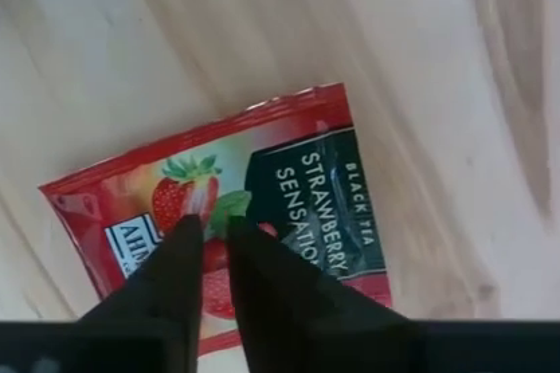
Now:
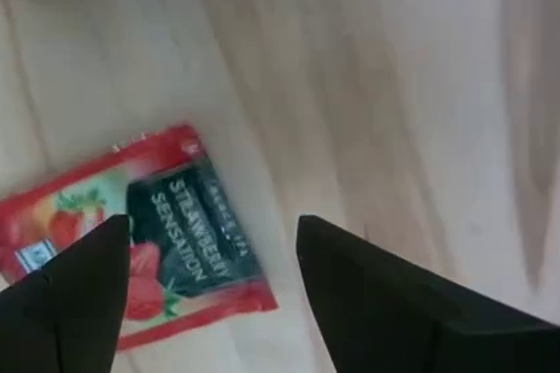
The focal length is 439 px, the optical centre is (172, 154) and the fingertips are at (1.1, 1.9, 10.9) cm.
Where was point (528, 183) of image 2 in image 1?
[517, 100]
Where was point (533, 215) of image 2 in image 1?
[529, 136]
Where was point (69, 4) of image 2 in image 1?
out of view
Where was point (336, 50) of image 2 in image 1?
out of view
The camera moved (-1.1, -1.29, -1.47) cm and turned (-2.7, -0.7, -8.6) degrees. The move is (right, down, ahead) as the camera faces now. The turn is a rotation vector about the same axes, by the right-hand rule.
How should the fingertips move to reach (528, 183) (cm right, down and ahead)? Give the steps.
Same point in image 1: (517, 100)
Lens distortion: small
Without the rotation = (517, 100) rotated by (2.7, 0.7, 8.6) degrees = (533, 132)
Disparity in y = 132 - 183 = -51 px
Pixels from centre = 132 - 154 = -22 px
Depth = (focal length * move down - pixels from centre * move ahead) / disparity = (439 * (-1.29) - (-22) * (-1.47)) / (-51) = (-566.31 - 32.34) / (-51) = -598.65 / (-51) = 11.7 cm
Right of the camera = (x - centre x) * depth / focal length = (528 - 172) * 11.7 / 439 = 9.5 cm
Down from the camera = (y - centre y) * depth / focal length = (183 - 154) * 11.7 / 439 = 0.8 cm
From the fingertips = (right, down, depth) - fingertips = (9.5, 0.8, 11.7) - (1.1, 1.9, 10.9) = (8.4, -1.1, 0.8) cm
Would the fingertips close on that exact spot? no
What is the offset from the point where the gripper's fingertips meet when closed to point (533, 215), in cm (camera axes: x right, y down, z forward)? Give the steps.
Same point in image 1: (529, 136)
Lens distortion: small
Without the rotation = (529, 136) rotated by (2.7, 0.7, 8.6) degrees = (538, 170)
Disparity in y = 170 - 215 = -45 px
Pixels from centre = 170 - 154 = 16 px
Depth = (focal length * move down - pixels from centre * move ahead) / disparity = (439 * (-1.29) - 16 * (-1.47)) / (-45) = (-566.31 - (-23.52)) / (-45) = -542.79 / (-45) = 12.1 cm
Right of the camera = (x - centre x) * depth / focal length = (533 - 172) * 12.1 / 439 = 10.0 cm
Down from the camera = (y - centre y) * depth / focal length = (215 - 154) * 12.1 / 439 = 1.7 cm
From the fingertips = (right, down, depth) - fingertips = (10.0, 1.7, 12.1) - (1.1, 1.9, 10.9) = (8.9, -0.2, 1.2) cm
Would the fingertips close on that exact spot? no
